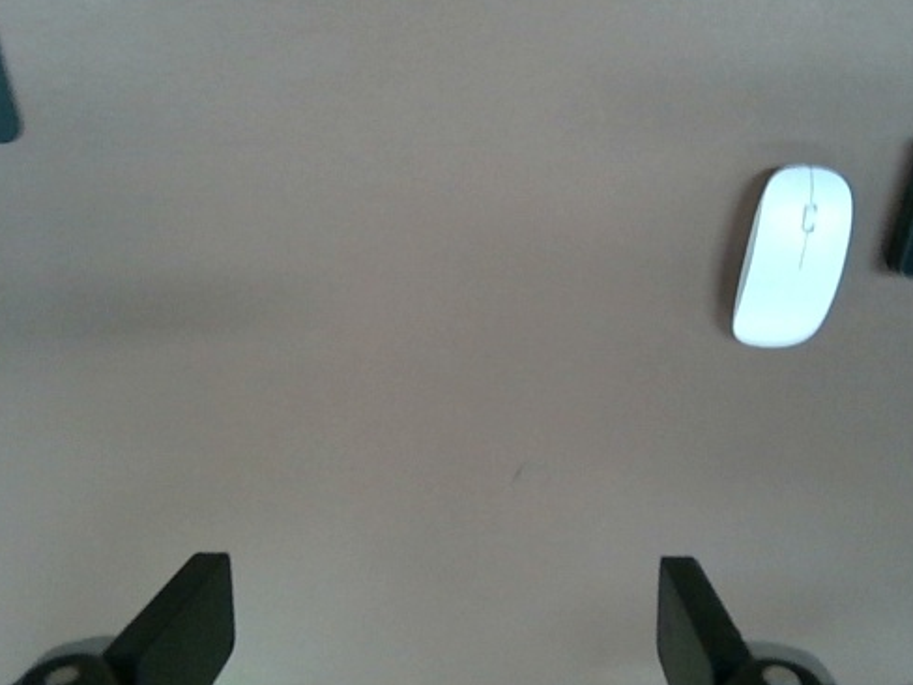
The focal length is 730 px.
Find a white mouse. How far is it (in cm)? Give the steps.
Pixel: (797, 242)
Edge pixels: (772, 346), (817, 167)
Span in the image = sqrt((817 - 772)^2 + (346 - 167)^2) = 185 px
Actual span: about 11.0 cm
Depth = focal length * actual span / span in the image = 730 * 11.0 / 185 = 43.4 cm
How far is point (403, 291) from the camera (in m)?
0.437
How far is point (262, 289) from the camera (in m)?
0.430
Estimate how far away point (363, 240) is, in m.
0.423
